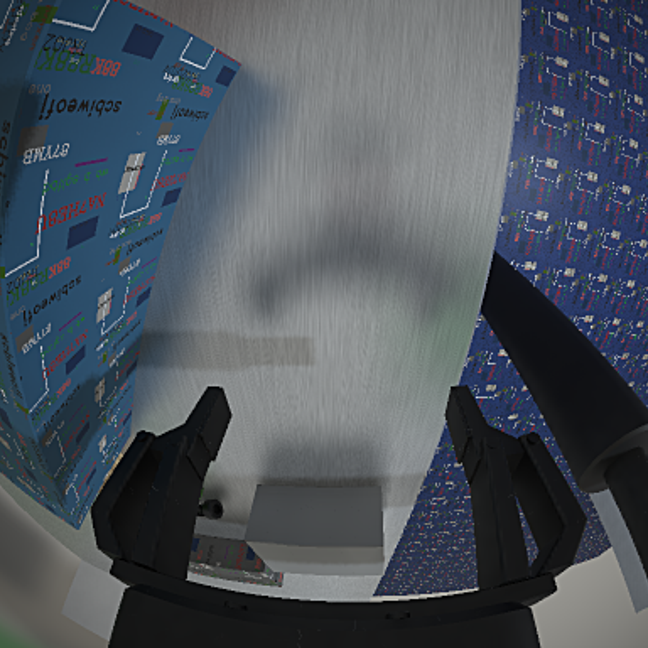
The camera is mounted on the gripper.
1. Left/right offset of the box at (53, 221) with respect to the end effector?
2.5 inches to the left
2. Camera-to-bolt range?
roughly 8.9 inches
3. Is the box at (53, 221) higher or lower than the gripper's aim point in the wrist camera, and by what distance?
3.4 inches up
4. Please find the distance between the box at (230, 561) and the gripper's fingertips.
roughly 11.3 inches
